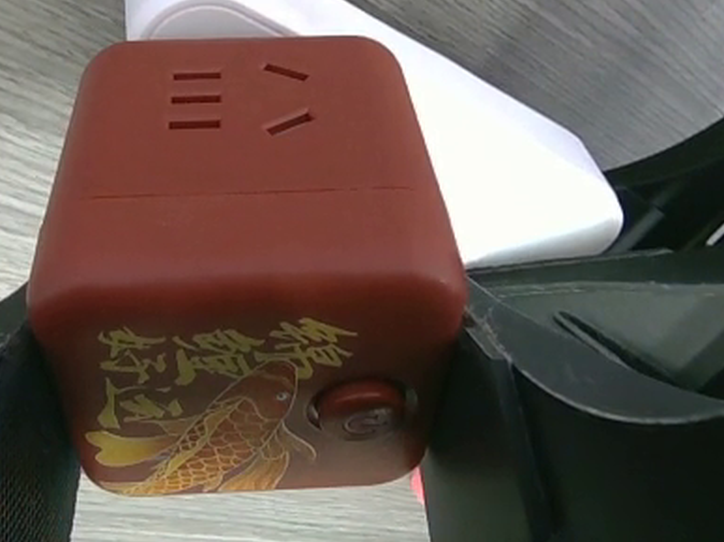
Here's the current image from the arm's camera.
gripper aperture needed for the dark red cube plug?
5.5 cm
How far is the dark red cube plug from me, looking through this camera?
9.2 cm
